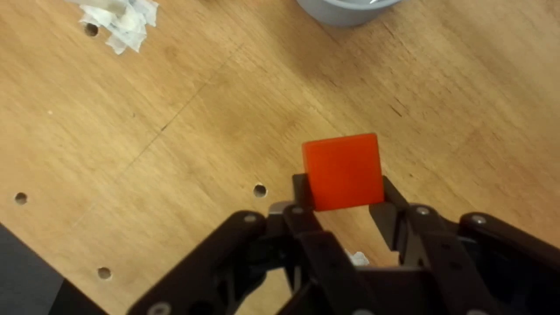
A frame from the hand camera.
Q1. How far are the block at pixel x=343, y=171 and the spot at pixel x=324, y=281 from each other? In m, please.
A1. 0.07 m

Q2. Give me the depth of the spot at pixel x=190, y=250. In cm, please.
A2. 24 cm

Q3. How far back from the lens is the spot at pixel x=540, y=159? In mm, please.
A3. 228 mm

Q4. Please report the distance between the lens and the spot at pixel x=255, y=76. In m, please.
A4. 0.22 m

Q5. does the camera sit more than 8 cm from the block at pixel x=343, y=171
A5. Yep

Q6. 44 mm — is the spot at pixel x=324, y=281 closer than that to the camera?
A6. Nope

